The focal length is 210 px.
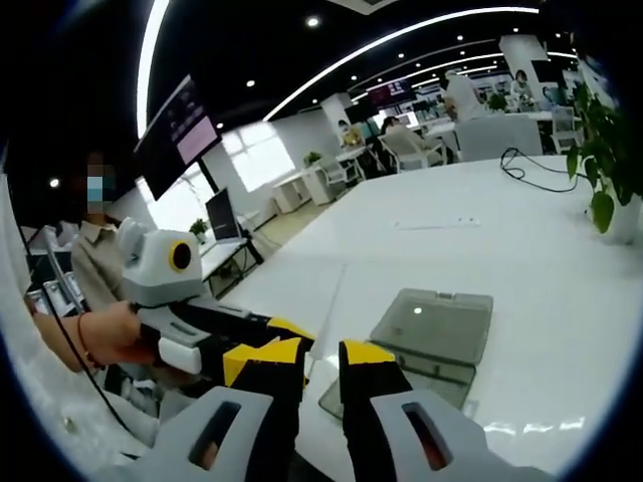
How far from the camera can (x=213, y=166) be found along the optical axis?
443.6 cm

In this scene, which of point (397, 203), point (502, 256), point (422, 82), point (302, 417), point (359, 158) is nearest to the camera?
point (302, 417)

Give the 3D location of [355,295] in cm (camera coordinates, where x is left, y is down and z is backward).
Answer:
(-7.0, 10.6, -44.3)

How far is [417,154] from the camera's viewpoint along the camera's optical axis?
6.054ft

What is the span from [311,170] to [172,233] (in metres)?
4.09

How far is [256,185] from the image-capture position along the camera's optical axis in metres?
5.11

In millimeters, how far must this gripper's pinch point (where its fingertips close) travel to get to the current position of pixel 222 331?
118

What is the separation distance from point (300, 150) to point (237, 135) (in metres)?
1.91

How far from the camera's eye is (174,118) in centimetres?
63.1

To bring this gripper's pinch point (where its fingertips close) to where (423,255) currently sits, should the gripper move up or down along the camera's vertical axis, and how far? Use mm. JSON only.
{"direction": "up", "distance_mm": 41}

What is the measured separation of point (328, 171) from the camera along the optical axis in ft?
12.44

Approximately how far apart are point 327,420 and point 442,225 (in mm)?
514

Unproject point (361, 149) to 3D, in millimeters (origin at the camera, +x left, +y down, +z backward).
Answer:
(-754, -1885, -3783)

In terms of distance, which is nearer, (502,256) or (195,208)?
(502,256)

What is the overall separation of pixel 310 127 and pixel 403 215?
6.42m

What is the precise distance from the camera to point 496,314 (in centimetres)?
23.1

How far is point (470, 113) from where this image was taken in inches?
58.69

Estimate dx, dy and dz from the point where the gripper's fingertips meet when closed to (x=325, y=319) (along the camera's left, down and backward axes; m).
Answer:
(-0.002, 0.090, -0.295)

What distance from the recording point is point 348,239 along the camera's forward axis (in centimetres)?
69.5

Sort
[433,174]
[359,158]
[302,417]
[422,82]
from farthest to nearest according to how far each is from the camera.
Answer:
1. [422,82]
2. [359,158]
3. [433,174]
4. [302,417]

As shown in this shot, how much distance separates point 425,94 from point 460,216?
20.456 ft

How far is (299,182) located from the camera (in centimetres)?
505.8

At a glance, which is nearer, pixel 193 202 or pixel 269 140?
pixel 193 202

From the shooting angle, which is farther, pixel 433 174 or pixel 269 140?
pixel 269 140

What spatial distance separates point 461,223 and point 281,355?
1.804 ft

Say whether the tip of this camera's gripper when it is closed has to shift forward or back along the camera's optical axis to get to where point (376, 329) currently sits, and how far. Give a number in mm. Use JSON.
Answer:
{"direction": "forward", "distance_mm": 168}

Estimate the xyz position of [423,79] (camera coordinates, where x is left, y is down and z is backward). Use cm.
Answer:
(-287.0, -472.4, -413.7)
